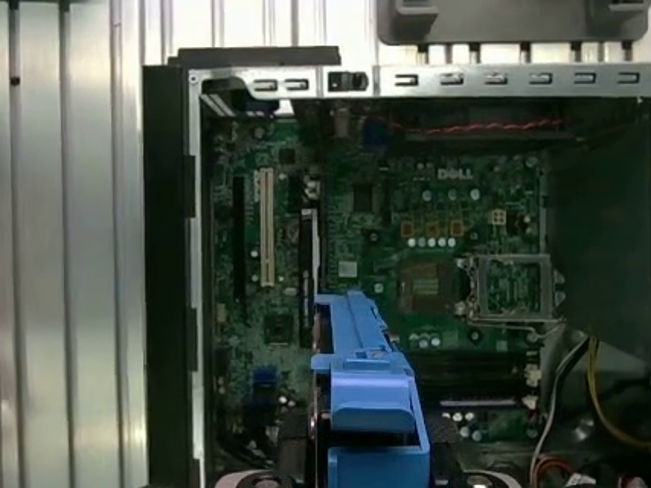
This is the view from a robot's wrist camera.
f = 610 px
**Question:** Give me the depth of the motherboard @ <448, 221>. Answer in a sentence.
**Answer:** Along the camera's viewing axis, the motherboard @ <448, 221> is 0.451 m out.

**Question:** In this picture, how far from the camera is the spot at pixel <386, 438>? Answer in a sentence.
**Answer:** The spot at pixel <386, 438> lies at roughly 0.135 m from the camera.

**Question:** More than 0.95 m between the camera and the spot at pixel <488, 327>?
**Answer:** Nope.

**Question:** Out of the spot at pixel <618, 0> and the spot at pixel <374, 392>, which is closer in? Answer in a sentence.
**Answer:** Of the two, the spot at pixel <618, 0> and the spot at pixel <374, 392>, the one nearest the camera is the spot at pixel <374, 392>.

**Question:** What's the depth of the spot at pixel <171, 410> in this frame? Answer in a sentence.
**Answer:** Relative to the camera, the spot at pixel <171, 410> sits at a depth of 0.300 m.

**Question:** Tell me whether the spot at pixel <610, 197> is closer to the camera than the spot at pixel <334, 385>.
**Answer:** Nope.

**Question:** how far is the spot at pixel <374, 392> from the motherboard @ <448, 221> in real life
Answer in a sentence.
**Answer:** Going straight from the motherboard @ <448, 221> to the spot at pixel <374, 392> covers 0.330 m.

